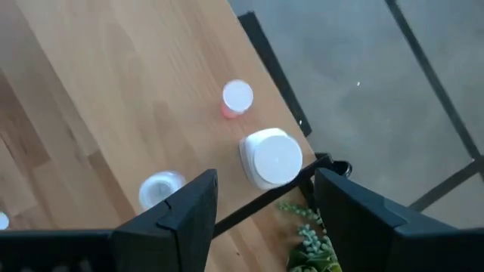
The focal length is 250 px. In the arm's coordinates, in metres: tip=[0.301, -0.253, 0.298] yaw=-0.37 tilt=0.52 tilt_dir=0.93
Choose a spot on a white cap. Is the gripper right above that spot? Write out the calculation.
White cap: at (236, 98)
Where the gripper would land: (234, 172)
Offset right in the image: about -0.005 m
Offset up in the image: about 0.063 m
Image right, in the arm's axes = (cos(yaw), sin(yaw)) = (cos(-0.37), sin(-0.37)) = (0.932, -0.362)
Image up, in the arm's axes = (-sin(yaw), cos(yaw)) = (0.362, 0.932)
Move = offset right * image right + offset up * image up = -0.005 * (0.932, -0.362) + 0.063 * (0.362, 0.932) = (0.018, 0.061) m
Goal = tip + move = (0.301, -0.253) + (0.018, 0.061) = (0.319, -0.192) m
Length of the move = sqrt(0.018^2 + 0.061^2) = 0.064 m
Lined up (within 0.02 m)? 0.064 >= 0.02, so no
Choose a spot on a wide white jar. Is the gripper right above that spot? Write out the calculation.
Wide white jar: at (270, 158)
Where the gripper would land: (234, 172)
Offset right in the image: about 0.018 m
Offset up in the image: about 0.011 m
Image right, in the arm's axes = (cos(yaw), sin(yaw)) = (cos(-0.37), sin(-0.37)) = (0.932, -0.362)
Image up, in the arm's axes = (-sin(yaw), cos(yaw)) = (0.362, 0.932)
Move = offset right * image right + offset up * image up = 0.018 * (0.932, -0.362) + 0.011 * (0.362, 0.932) = (0.021, 0.004) m
Goal = tip + move = (0.301, -0.253) + (0.021, 0.004) = (0.322, -0.249) m
Length of the move = sqrt(0.021^2 + 0.004^2) = 0.021 m
Lined up (within 0.02 m)? 0.021 >= 0.02, so no
